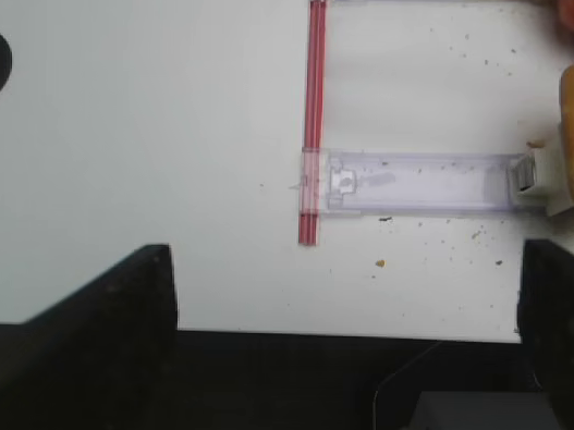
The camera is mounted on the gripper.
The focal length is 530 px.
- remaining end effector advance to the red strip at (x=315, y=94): 21.8 cm
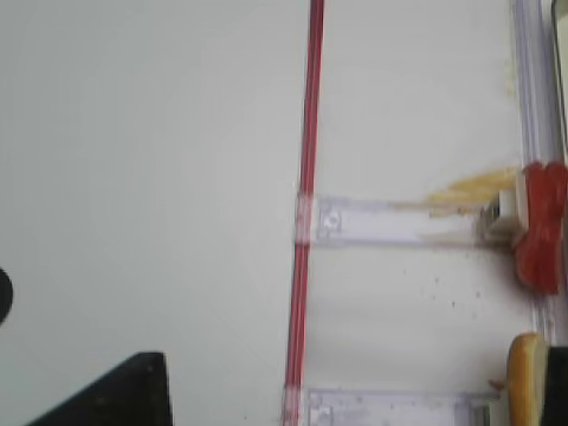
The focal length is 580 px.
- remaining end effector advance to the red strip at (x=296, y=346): 23.5 cm
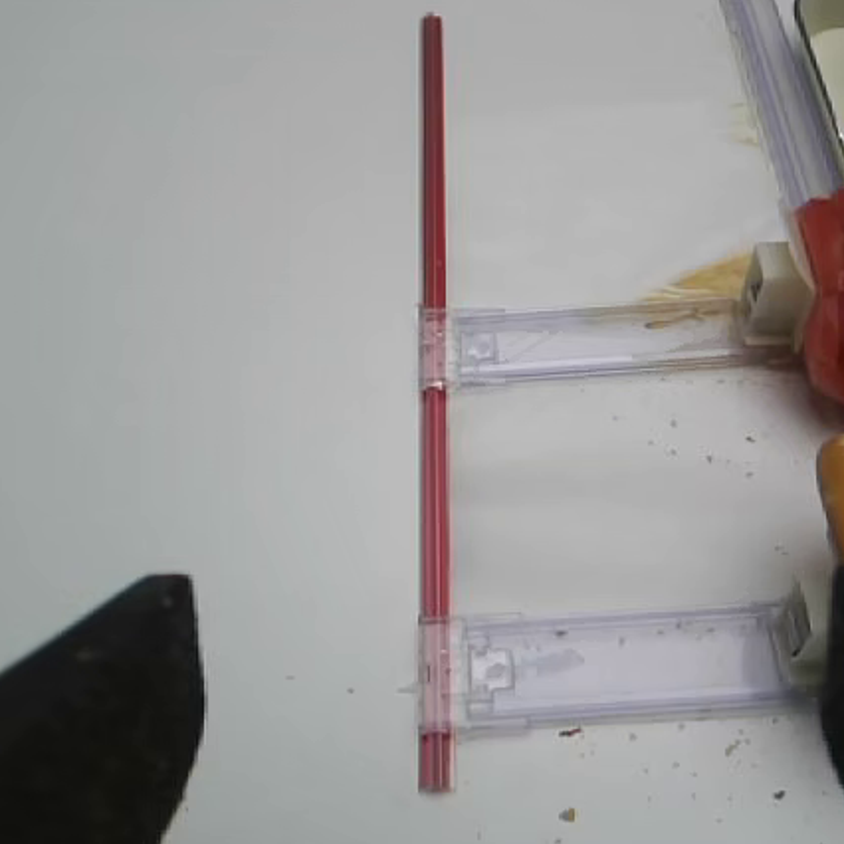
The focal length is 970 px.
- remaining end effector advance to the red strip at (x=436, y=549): 21.2 cm
